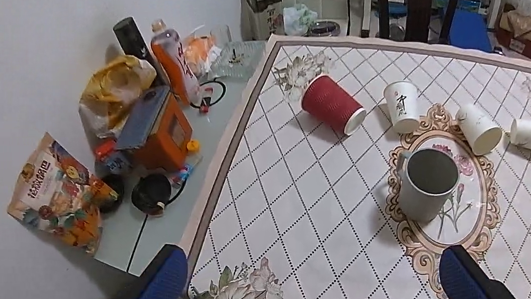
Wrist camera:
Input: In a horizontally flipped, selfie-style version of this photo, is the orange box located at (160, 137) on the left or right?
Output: right
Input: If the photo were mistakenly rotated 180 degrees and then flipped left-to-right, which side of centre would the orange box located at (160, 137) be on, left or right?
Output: left
